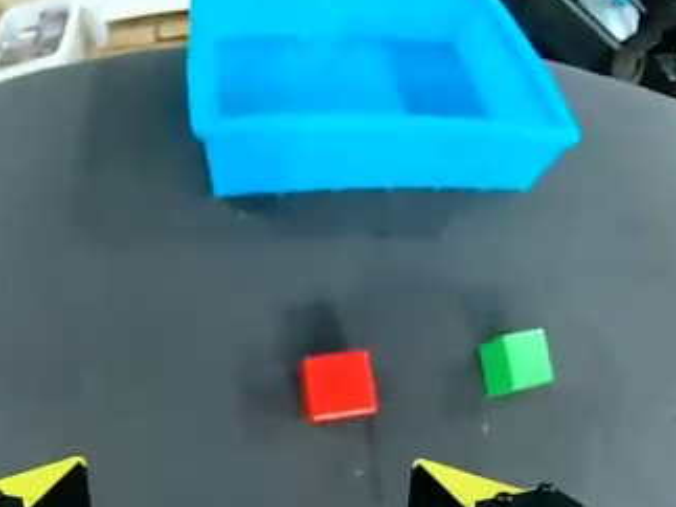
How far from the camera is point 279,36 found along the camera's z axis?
0.323 m

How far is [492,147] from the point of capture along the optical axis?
0.247 meters

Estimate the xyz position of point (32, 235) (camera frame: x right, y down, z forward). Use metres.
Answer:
(-0.184, -0.016, 0.224)

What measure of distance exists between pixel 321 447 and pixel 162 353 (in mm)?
97

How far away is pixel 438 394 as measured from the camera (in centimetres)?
23.2

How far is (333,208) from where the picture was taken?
0.876 feet

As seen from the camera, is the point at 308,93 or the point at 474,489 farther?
the point at 308,93

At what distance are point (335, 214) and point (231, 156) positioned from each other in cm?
7.4

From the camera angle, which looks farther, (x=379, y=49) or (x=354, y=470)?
(x=379, y=49)

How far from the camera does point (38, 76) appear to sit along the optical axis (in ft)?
0.923

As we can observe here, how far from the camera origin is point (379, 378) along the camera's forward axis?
9.05 inches

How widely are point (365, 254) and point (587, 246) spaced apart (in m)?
0.180

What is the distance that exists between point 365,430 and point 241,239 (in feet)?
0.412

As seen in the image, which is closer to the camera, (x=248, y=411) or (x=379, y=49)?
(x=248, y=411)

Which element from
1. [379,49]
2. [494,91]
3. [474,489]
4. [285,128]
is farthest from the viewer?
[379,49]

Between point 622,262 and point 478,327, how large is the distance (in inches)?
6.26

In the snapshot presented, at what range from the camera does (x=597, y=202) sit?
1.053 feet

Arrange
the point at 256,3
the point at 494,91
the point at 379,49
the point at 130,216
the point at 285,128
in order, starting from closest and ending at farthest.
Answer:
the point at 285,128, the point at 130,216, the point at 256,3, the point at 494,91, the point at 379,49

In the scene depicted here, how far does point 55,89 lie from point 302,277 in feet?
0.808

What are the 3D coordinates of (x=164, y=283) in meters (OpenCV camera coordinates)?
(-0.095, 0.016, 0.228)

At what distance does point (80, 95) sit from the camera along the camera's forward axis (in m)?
0.278

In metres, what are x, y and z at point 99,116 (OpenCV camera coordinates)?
(-0.164, -0.103, 0.271)

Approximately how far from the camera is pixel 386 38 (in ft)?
1.125
